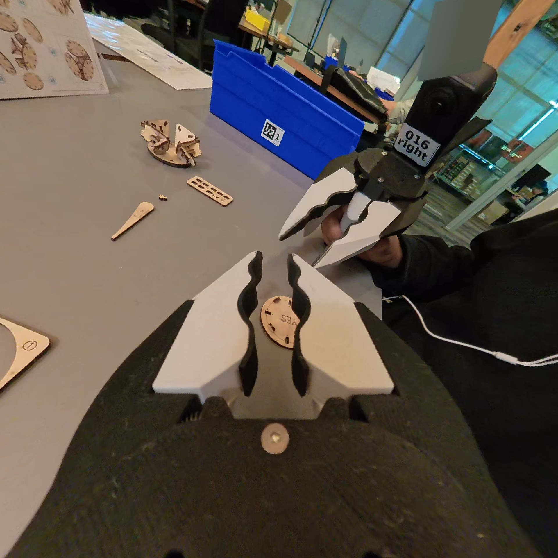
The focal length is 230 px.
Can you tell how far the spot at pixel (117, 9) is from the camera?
1775 millimeters
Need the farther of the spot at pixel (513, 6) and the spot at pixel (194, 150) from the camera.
the spot at pixel (513, 6)
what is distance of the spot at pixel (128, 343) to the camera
148 millimeters
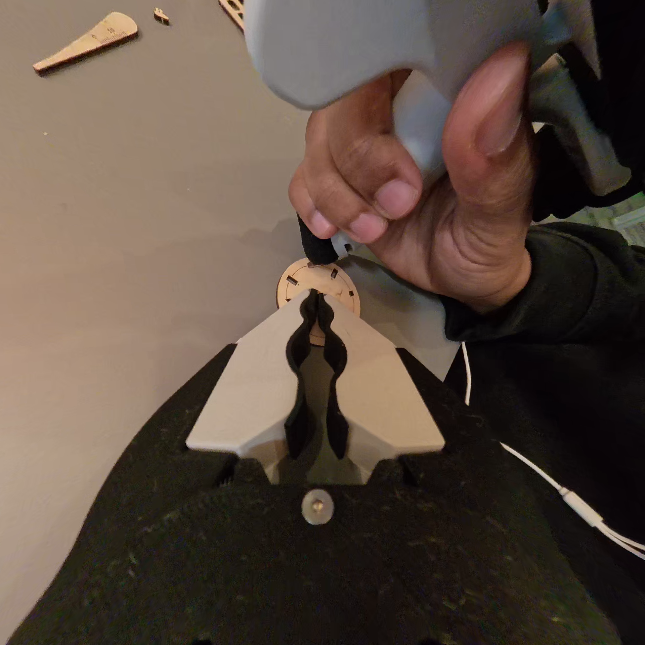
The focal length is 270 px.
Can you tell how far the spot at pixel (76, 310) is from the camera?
106 millimeters
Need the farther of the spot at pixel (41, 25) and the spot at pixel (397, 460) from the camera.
the spot at pixel (41, 25)
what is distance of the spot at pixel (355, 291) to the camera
173 millimeters
